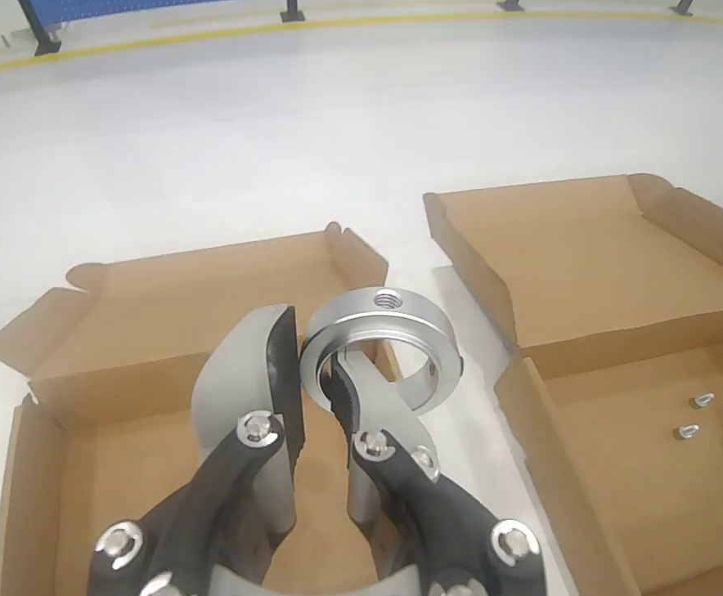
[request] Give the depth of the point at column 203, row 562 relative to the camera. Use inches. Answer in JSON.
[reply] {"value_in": 2.3}
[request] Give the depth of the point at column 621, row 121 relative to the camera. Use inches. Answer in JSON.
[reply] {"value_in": 85.7}
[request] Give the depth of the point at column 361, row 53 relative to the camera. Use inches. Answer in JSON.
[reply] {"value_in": 95.5}
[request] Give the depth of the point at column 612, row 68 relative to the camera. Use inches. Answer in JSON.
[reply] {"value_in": 100.2}
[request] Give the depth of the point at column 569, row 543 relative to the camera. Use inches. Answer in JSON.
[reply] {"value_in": 12.2}
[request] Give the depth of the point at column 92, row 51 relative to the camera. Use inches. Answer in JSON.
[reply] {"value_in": 90.2}
